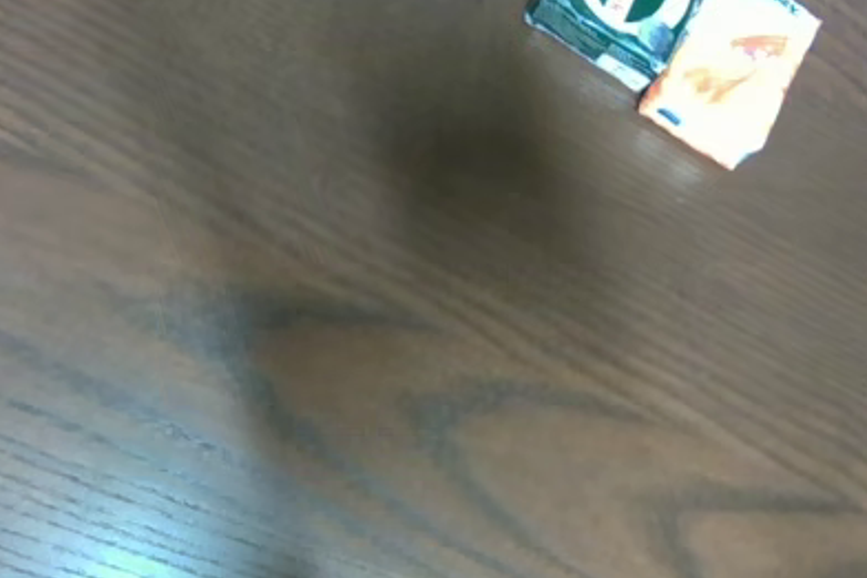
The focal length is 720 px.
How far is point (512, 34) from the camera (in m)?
0.306
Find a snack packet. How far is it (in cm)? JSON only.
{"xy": [715, 98], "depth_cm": 29.8}
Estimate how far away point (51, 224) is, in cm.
25.6
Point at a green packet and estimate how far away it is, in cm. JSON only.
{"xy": [618, 21], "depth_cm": 29.2}
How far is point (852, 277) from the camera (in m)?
0.344
